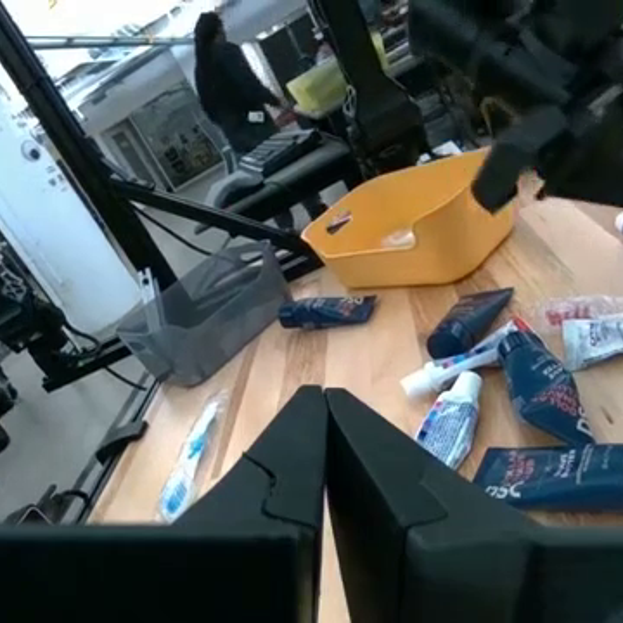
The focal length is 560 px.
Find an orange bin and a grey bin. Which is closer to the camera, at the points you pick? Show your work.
Orange bin: at (395, 225), depth ≈ 69.9 cm
Grey bin: at (187, 331), depth ≈ 63.0 cm
Depths: 63.0 < 69.9
Answer: grey bin
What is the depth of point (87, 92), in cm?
439.9
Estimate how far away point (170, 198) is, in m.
0.780
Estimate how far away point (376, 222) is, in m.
0.701
